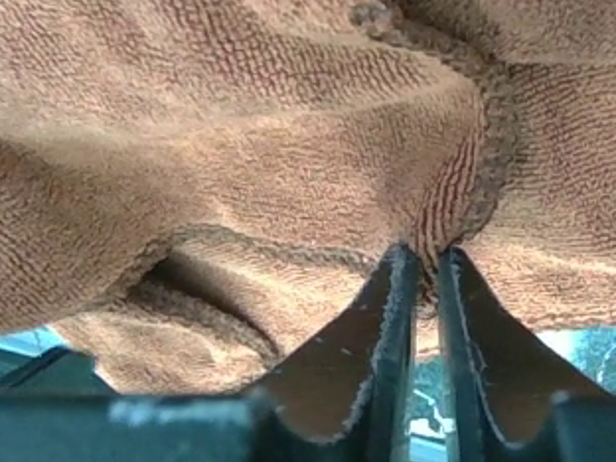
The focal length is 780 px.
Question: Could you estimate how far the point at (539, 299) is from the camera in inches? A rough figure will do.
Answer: 6 inches

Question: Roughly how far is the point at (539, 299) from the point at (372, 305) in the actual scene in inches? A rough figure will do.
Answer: 2 inches

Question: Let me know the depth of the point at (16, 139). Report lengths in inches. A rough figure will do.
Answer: 6 inches

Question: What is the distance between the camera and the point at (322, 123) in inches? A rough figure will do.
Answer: 6 inches

